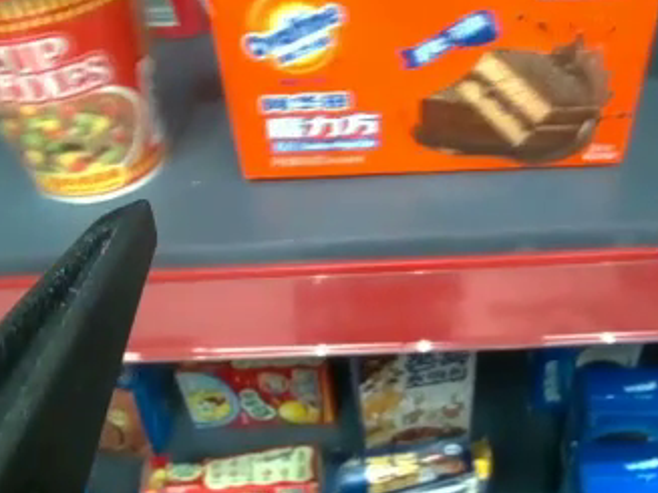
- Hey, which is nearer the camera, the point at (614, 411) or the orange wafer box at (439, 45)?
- The orange wafer box at (439, 45).
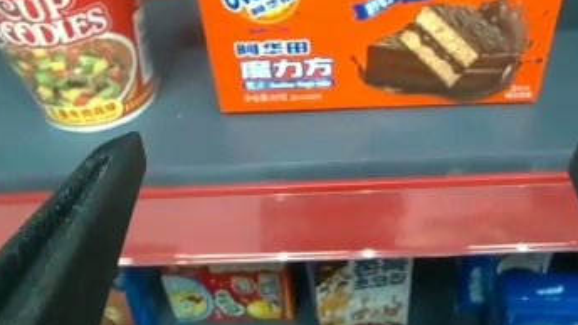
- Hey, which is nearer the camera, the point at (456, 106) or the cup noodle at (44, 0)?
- The cup noodle at (44, 0).
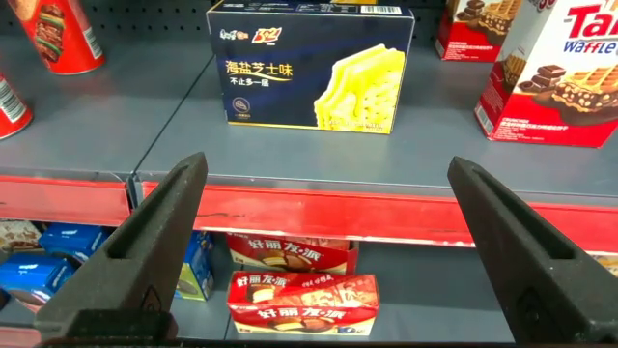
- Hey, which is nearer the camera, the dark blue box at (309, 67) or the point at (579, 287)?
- The point at (579, 287).
